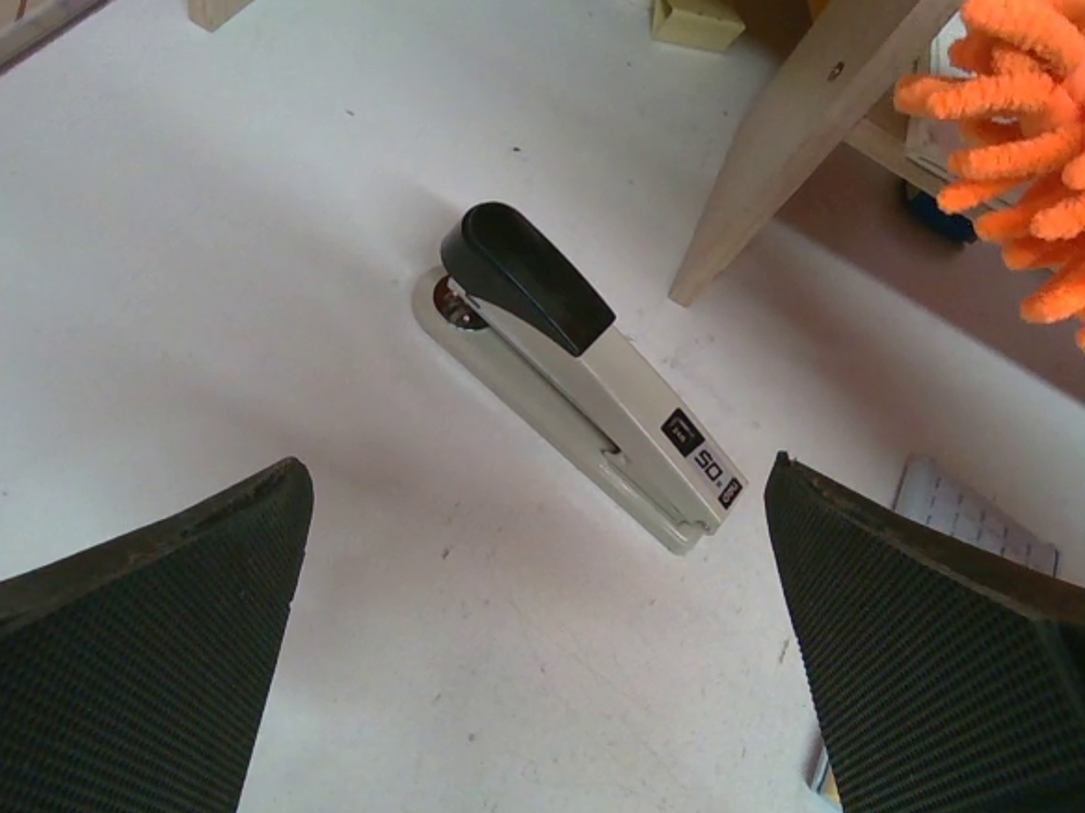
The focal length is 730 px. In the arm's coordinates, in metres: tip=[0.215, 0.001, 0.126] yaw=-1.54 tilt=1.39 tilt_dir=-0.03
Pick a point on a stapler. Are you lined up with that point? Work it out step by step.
Stapler: pixel (505, 304)
Spot straight below the gripper: (423, 600)
Error right in the image ≈ 0.012 m
Error up in the image ≈ 0.094 m
Image right, in the arm's axes = (cos(yaw), sin(yaw)) = (cos(-1.54), sin(-1.54)) = (0.031, -1.000)
Image up, in the arm's axes = (-sin(yaw), cos(yaw)) = (1.000, 0.031)
Move = error right × image right + error up × image up = 0.012 × (0.031, -1.000) + 0.094 × (1.000, 0.031) = (0.094, -0.009) m
Target = tip + move = (0.215, 0.001) + (0.094, -0.009) = (0.309, -0.008) m
Length of the move = √(0.094² + (-0.009)²) = 0.094 m
Lined up (within 0.02 m)? 0.094 ≥ 0.02, so no
